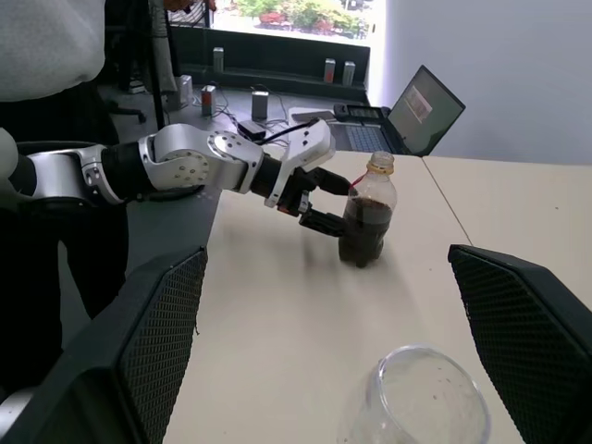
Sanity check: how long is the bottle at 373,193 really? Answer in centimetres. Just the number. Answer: 14.4
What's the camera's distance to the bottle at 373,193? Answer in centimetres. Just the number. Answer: 42.8
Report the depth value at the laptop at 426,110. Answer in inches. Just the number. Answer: 36.2
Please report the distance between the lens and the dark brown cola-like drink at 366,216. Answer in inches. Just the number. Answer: 17.1
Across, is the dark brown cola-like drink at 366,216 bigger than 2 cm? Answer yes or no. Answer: yes
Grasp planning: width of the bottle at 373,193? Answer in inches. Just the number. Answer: 2.2
